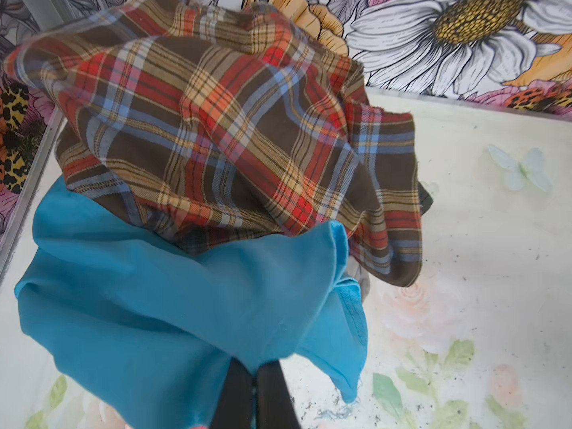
<question>How far into the scene is pixel (188, 215), counting from the camera? Roughly is fine.</question>
<answer>23 centimetres</answer>
<question>How far do you reckon pixel (39, 414) is from pixel (4, 324)? Roughly is fine.</question>
<answer>10 centimetres</answer>
<question>Estimate the camera's range to pixel (278, 199). Roughly is fine.</question>
<answer>24 centimetres</answer>
<question>Work out how far pixel (39, 414) is from the camera's viewpoint. Roughly is fine.</question>
<answer>27 centimetres</answer>
<question>Pixel (188, 215) to pixel (328, 416), how far? Roughly is fine.</question>
<answer>28 centimetres</answer>
